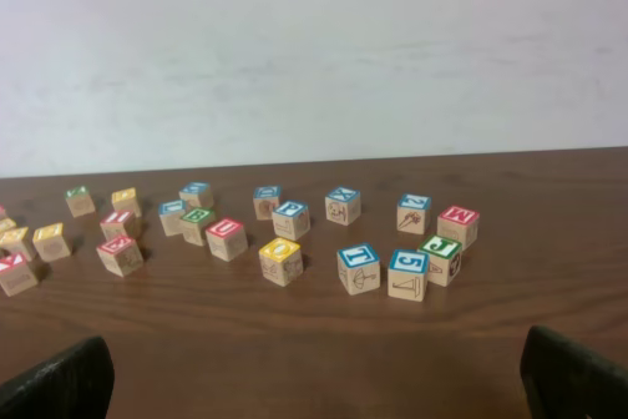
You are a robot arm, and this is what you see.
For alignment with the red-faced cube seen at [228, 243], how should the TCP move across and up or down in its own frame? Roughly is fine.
8 cm left, 12 cm down.

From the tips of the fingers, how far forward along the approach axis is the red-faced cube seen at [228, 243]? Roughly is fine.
~30 cm.

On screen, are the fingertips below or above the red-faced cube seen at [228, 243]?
Below.

